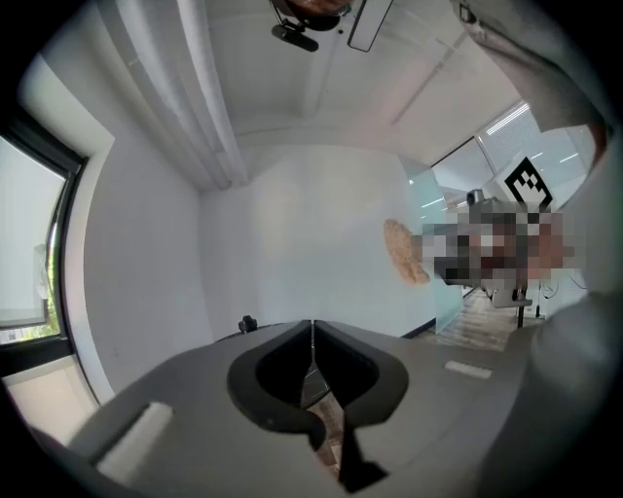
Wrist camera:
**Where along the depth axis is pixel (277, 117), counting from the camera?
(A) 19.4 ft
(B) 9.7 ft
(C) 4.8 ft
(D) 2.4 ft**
(C) 4.8 ft

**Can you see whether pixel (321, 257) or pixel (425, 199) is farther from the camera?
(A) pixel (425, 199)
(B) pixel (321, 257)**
(A) pixel (425, 199)

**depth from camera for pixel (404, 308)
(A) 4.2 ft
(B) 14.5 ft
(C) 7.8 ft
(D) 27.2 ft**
(A) 4.2 ft

